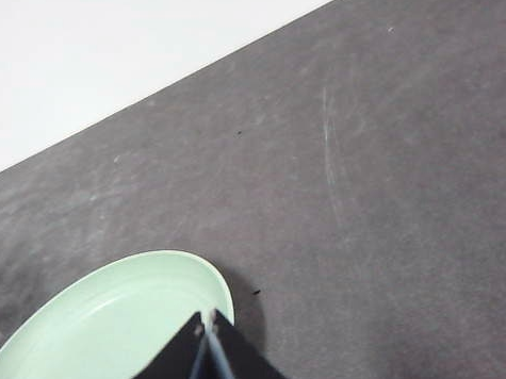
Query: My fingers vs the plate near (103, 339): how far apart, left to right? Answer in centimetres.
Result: Left: 7.4 cm.
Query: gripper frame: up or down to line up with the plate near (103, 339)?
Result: Down.
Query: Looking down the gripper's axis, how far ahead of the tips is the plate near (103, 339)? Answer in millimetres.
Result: ~177 mm.
